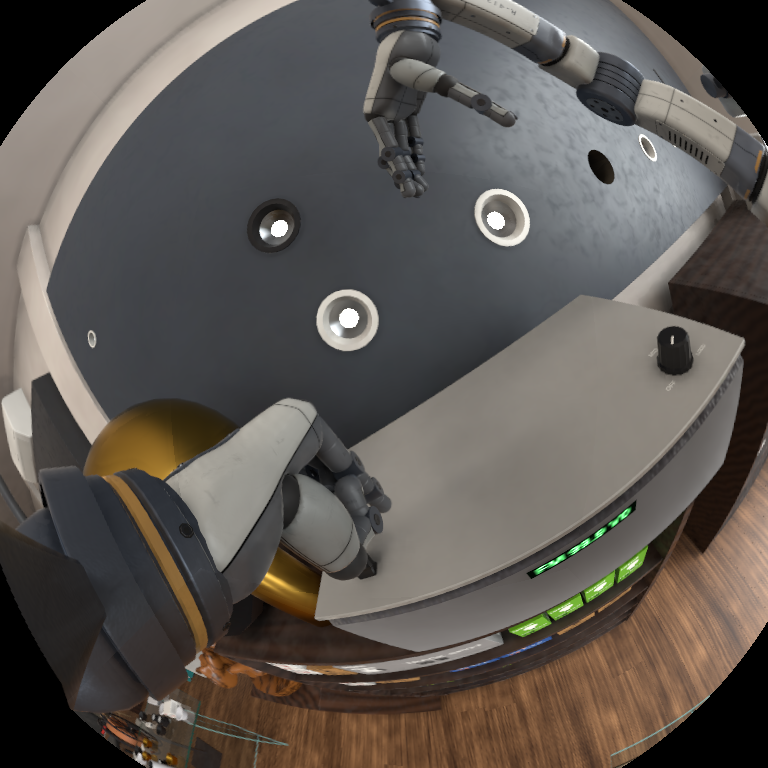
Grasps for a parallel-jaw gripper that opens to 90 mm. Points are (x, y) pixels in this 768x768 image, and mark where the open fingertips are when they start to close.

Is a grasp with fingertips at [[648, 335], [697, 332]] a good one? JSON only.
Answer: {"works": false, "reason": "misses"}

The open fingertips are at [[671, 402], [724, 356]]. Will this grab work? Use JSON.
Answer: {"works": false, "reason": "misses"}

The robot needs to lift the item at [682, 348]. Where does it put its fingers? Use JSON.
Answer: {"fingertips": [[647, 360], [702, 356]]}

